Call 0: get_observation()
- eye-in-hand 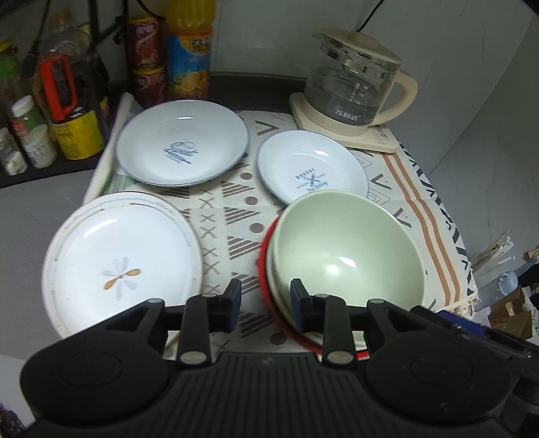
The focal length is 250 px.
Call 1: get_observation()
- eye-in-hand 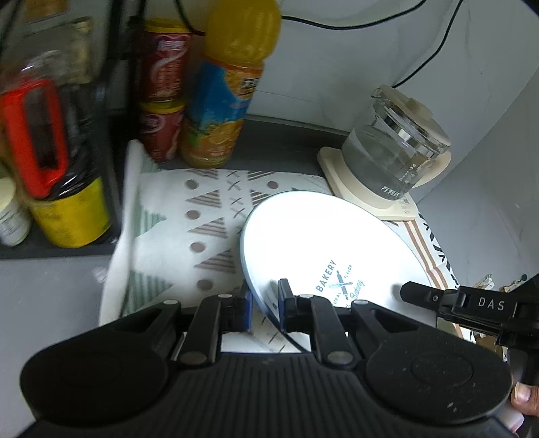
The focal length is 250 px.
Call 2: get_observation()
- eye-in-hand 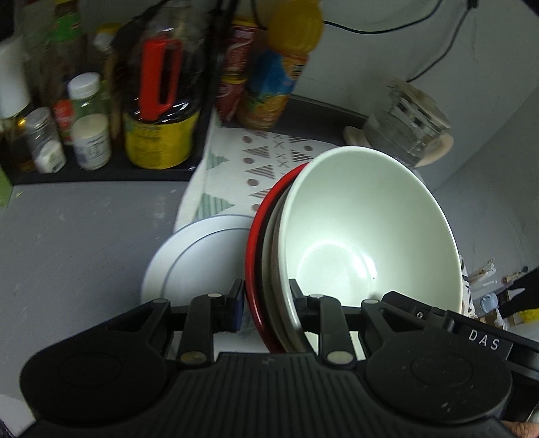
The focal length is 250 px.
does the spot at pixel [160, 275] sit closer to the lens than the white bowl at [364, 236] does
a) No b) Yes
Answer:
a) No
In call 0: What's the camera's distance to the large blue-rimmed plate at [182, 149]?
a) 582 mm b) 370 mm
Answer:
b) 370 mm
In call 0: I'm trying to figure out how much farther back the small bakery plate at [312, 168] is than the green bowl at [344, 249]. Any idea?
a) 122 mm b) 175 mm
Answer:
a) 122 mm
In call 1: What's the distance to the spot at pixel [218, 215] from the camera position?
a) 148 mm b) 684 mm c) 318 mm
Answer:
c) 318 mm
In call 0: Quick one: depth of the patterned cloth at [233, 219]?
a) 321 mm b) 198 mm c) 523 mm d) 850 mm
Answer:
a) 321 mm
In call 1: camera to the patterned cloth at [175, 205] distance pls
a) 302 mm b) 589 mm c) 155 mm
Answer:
a) 302 mm
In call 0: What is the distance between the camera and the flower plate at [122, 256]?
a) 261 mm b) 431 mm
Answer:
a) 261 mm
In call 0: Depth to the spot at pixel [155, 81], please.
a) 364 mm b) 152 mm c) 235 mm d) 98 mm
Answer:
a) 364 mm
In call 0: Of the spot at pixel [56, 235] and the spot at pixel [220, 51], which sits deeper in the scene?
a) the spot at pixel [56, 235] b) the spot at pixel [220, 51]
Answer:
b) the spot at pixel [220, 51]
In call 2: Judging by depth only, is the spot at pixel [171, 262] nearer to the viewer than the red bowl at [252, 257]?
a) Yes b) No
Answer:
b) No
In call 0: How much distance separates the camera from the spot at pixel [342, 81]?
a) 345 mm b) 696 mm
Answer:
a) 345 mm
